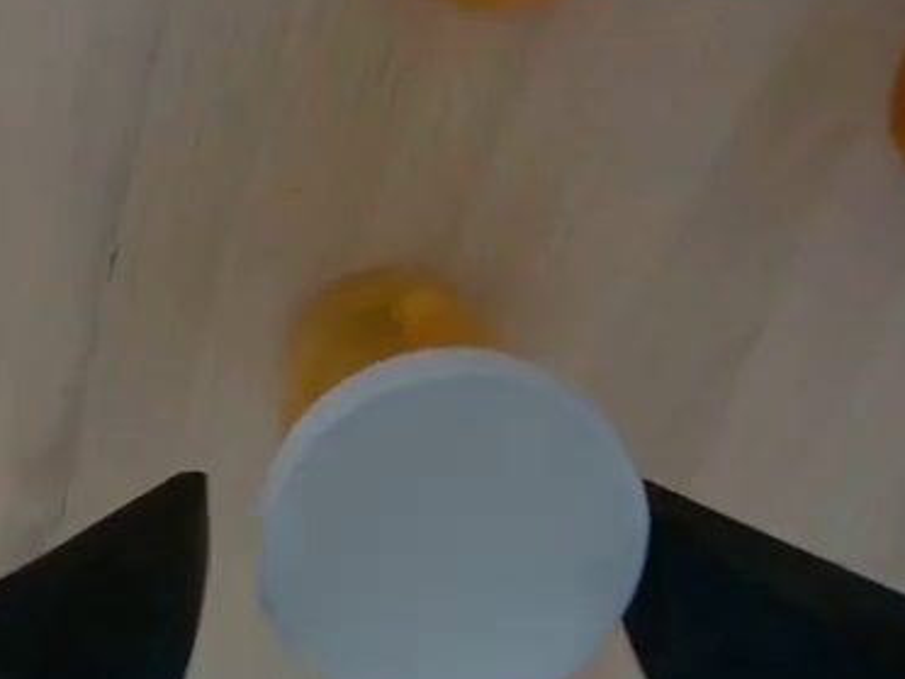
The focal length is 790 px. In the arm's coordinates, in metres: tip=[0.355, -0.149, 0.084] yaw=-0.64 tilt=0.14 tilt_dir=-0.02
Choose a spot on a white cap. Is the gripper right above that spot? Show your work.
White cap: pixel (456, 512)
Spot straight below the gripper: (418, 514)
Offset right in the image ≈ -0.001 m
Offset up in the image ≈ 0.010 m
Image right, in the arm's axes = (cos(yaw), sin(yaw)) = (cos(-0.64), sin(-0.64)) = (0.802, -0.597)
Image up, in the arm's axes = (-sin(yaw), cos(yaw)) = (0.597, 0.802)
Move = offset right * image right + offset up * image up = -0.001 * (0.802, -0.597) + 0.010 * (0.597, 0.802) = (0.005, 0.009) m
Goal = tip + move = (0.355, -0.149) + (0.005, 0.009) = (0.360, -0.140) m
Distance to move = sqrt(0.005^2 + 0.009^2) = 0.010 m
Lined up (within 0.02 m)? 0.010 < 0.02, so yes
